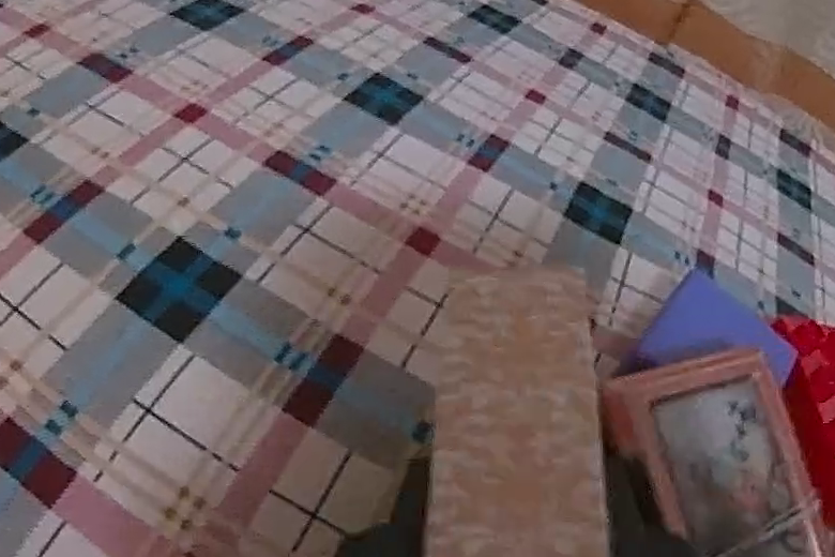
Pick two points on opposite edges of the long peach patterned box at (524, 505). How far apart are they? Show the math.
Real size: about 2.6 cm
Opposite edges: (427, 511), (604, 501)
Size in the image = sqrt((604 - 427)^2 + (511 - 501)^2) = 177 px
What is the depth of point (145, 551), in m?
0.10
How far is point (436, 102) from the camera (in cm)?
22.4
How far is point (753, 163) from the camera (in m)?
0.30
